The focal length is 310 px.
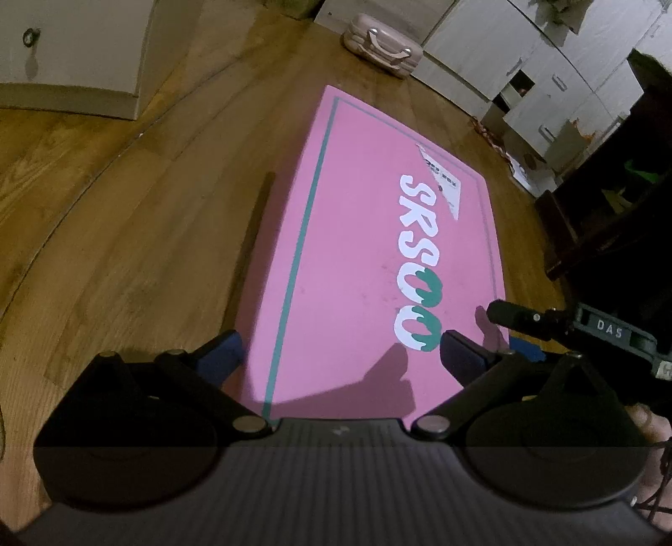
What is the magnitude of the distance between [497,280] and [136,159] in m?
0.401

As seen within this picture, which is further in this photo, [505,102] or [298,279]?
[505,102]

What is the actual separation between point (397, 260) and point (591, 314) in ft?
0.435

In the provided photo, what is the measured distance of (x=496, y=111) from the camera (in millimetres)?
1152

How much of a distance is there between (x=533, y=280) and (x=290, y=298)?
2.161ft

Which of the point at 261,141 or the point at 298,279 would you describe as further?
the point at 261,141

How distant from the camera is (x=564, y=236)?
0.804 metres

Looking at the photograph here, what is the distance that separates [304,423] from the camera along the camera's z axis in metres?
0.061

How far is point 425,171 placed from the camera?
26.0cm

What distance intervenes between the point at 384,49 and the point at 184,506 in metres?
1.134

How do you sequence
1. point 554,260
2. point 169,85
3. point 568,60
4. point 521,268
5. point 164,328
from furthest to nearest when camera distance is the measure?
1. point 568,60
2. point 554,260
3. point 521,268
4. point 169,85
5. point 164,328

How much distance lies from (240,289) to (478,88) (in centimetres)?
130.4

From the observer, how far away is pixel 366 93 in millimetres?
738

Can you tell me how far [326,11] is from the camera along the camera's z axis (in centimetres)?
97.4

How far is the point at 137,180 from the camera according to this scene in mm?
287

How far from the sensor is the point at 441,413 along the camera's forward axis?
0.212 ft

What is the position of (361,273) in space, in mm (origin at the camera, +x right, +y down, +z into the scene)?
(13, 7, 178)

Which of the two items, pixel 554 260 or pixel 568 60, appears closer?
pixel 554 260

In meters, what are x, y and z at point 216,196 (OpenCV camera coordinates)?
(-0.138, -0.072, 0.330)

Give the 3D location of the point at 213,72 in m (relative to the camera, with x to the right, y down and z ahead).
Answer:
(-0.234, -0.351, 0.476)

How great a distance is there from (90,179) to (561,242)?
1118 mm

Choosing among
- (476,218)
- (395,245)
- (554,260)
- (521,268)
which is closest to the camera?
(395,245)

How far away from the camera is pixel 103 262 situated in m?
0.226
